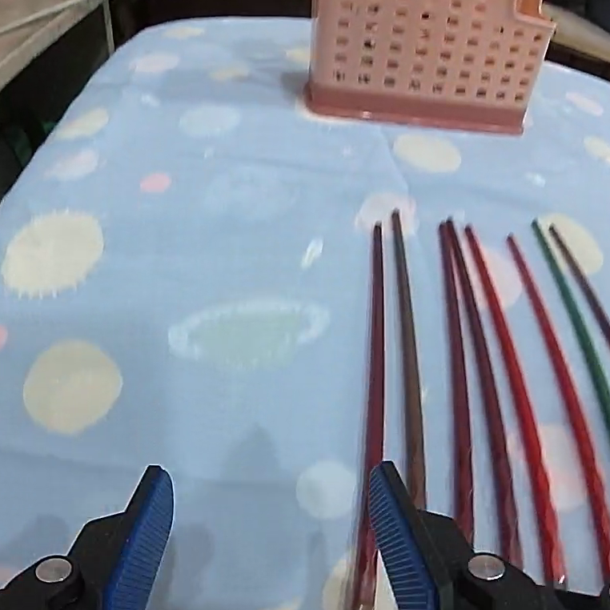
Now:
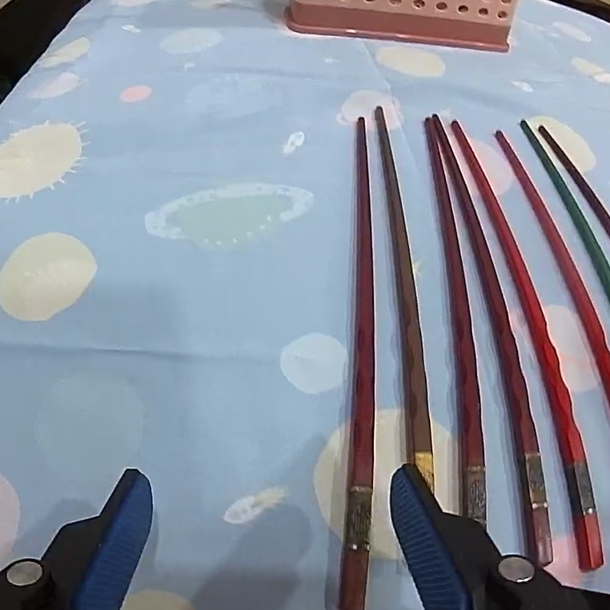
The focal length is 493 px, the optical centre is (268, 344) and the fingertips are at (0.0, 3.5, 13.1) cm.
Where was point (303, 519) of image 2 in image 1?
out of view
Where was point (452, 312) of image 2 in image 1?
[455, 438]
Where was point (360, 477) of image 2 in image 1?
[364, 595]
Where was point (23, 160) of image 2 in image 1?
[44, 251]
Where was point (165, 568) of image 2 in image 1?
out of view
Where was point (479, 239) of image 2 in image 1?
[484, 359]
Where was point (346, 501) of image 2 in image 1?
out of view
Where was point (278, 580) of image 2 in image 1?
out of view
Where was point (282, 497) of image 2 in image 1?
out of view
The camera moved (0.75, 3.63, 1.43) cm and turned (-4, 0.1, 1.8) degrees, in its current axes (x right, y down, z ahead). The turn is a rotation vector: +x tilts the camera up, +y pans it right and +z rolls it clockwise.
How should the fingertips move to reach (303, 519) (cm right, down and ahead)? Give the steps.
Match in image 1: out of view, so can't triangulate
Depth by eye ~ 14.7 cm
Right of the camera ~ 1.1 cm
Down from the camera ~ 5.5 cm
From the fingertips = (right, down, depth) - fingertips = (1.1, 5.5, 14.7) - (0.0, 3.5, 13.1) = (1.1, 2.0, 1.6) cm
Between the fingers? no
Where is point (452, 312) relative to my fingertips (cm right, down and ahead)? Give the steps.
Match in image 1: (455, 438)
Lens distortion: too large to triangulate
Depth by eye ~ 18.6 cm
Right of the camera ~ 7.3 cm
Down from the camera ~ -1.3 cm
From the fingertips = (right, down, depth) - fingertips = (7.3, -1.3, 18.6) - (0.0, 3.5, 13.1) = (7.3, -4.8, 5.5) cm
Between the fingers? no
